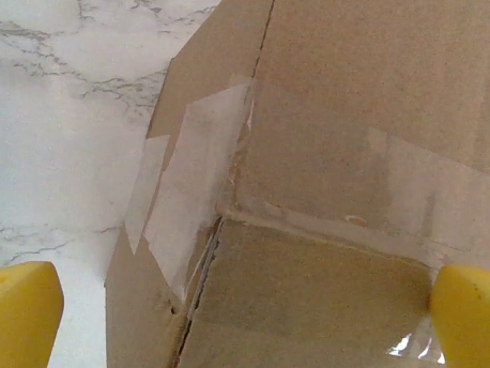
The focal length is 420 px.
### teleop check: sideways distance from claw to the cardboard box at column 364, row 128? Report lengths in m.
Right 0.024 m.

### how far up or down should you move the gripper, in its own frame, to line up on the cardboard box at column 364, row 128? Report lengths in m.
Up 0.034 m.

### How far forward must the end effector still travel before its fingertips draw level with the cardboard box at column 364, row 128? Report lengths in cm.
1.2 cm.

